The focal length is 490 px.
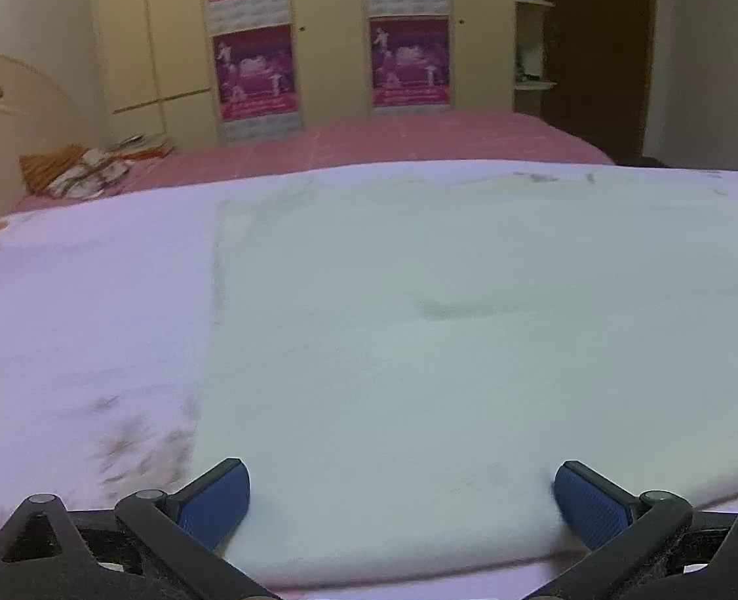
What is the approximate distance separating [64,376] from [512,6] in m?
2.529

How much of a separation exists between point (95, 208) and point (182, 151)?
212.8 centimetres

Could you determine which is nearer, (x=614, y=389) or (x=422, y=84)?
(x=614, y=389)

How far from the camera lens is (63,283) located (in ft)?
0.901

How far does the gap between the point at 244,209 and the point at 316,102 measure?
2.129m

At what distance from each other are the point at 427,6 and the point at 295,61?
674 mm

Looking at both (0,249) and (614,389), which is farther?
(0,249)

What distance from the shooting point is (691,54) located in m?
2.319

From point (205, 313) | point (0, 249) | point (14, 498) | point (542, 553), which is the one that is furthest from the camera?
point (0, 249)

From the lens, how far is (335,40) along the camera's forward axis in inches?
82.49

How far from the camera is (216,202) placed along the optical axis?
35.0 cm

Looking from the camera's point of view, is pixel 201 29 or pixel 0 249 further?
pixel 201 29

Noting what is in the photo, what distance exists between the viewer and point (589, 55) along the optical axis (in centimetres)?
258.6

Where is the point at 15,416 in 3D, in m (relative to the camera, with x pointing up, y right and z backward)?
(-0.048, -0.166, -0.180)

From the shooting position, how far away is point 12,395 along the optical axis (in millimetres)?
191

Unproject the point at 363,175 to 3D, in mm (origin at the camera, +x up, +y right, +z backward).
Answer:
(92, -5, -357)

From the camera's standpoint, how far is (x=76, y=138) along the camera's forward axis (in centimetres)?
174.6

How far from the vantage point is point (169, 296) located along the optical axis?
0.232m

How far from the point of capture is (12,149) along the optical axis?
128.8cm

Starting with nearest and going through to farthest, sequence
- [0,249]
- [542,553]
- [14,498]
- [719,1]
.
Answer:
[542,553] < [14,498] < [0,249] < [719,1]

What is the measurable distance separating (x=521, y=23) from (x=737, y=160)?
148.0cm

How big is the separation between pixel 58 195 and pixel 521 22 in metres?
2.518

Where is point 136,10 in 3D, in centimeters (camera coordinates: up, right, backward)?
(141.0, -112.6, -186.8)
